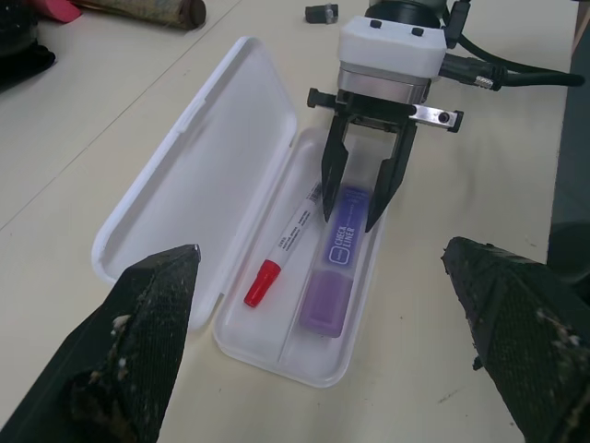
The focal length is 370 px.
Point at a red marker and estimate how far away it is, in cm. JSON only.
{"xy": [277, 258], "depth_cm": 24.6}
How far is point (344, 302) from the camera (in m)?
0.23
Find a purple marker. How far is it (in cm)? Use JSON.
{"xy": [323, 316], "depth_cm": 22.1}
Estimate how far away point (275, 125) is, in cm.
28.9
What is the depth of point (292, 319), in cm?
23.6
